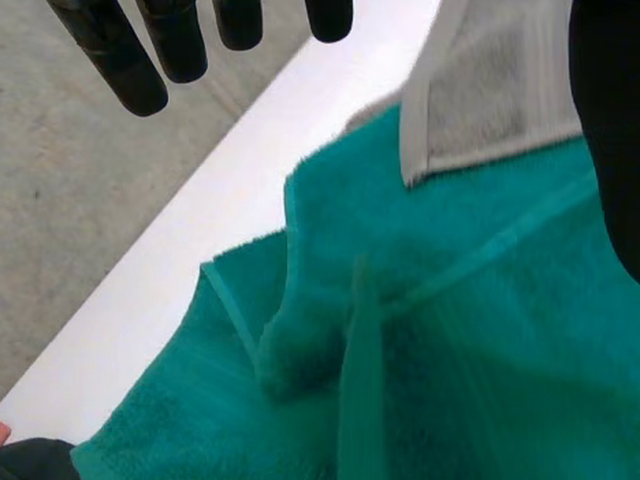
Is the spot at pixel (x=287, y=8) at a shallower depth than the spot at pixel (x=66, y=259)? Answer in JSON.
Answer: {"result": false}
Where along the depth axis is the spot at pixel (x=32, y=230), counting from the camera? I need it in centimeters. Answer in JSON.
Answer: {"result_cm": 51.9}
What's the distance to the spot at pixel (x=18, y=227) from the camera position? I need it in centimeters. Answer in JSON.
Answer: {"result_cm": 51.2}
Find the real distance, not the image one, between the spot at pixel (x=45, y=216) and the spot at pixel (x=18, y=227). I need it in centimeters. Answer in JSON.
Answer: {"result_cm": 2.5}
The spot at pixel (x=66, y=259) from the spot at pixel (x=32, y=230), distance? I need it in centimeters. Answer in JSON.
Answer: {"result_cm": 4.2}
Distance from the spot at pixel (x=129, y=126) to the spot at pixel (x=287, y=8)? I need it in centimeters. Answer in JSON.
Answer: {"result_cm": 24.1}
